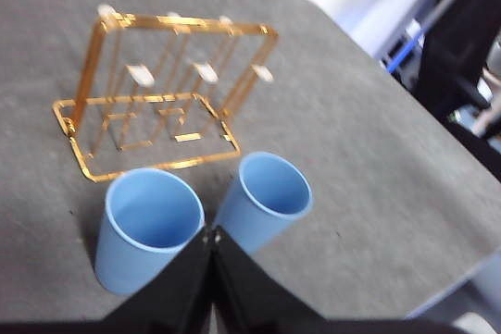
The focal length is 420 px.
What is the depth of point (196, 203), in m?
0.374
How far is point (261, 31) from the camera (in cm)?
50.1
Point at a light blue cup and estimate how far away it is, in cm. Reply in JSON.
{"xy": [154, 214], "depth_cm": 40.1}
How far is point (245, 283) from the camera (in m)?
0.092
